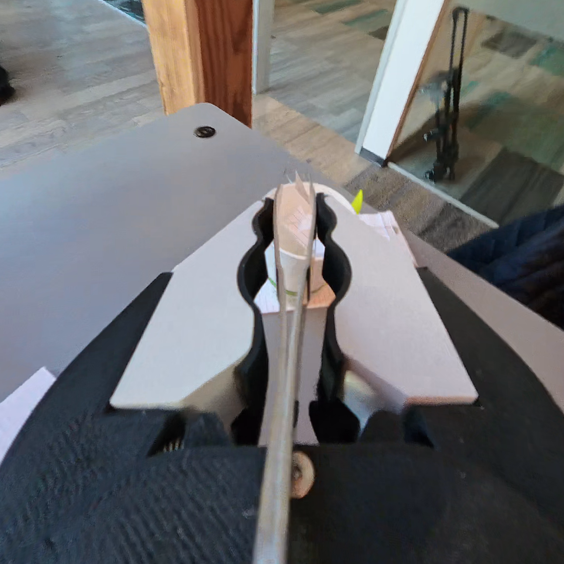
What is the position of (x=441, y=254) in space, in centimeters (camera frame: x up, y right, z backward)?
(3.9, 20.3, -43.6)

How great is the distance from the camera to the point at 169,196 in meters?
0.45

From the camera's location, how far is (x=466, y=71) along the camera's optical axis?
3018mm

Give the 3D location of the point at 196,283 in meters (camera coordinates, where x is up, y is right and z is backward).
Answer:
(0.001, -0.022, -0.093)

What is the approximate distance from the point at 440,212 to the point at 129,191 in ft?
6.18

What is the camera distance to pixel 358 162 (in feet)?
6.97

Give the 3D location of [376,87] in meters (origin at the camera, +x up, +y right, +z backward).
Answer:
(1.091, 0.530, -1.789)

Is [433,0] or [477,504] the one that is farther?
[433,0]

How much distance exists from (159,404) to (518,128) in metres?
3.37

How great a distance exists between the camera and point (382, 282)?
3.54 inches

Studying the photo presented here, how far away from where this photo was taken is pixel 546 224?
646mm

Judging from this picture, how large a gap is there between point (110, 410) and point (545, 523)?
68 millimetres

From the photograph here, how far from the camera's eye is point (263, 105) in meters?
2.39

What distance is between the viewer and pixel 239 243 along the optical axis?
104 millimetres

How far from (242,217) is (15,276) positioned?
0.36 m

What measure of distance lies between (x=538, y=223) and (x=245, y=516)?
2.670 feet

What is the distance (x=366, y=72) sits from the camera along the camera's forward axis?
283.6 centimetres

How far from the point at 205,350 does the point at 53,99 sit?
2.87 metres

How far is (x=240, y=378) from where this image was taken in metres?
0.07
